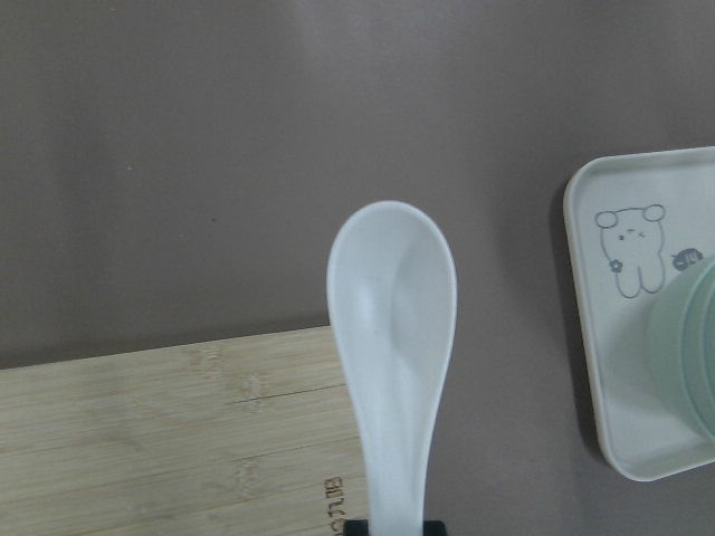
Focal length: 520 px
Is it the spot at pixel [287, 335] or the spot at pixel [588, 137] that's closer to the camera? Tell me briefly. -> The spot at pixel [287, 335].
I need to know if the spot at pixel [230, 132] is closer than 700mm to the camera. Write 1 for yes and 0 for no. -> 1
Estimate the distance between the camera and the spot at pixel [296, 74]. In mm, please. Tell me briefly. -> The depth is 319mm.
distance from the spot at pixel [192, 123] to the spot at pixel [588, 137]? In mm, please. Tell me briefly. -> It's about 267mm.
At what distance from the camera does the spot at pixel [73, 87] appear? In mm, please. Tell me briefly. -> Roughly 286mm from the viewpoint.
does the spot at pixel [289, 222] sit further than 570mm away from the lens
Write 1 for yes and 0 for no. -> 0
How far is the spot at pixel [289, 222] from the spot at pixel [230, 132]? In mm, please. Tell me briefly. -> It's about 63mm.
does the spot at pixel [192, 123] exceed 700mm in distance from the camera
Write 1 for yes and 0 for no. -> 0
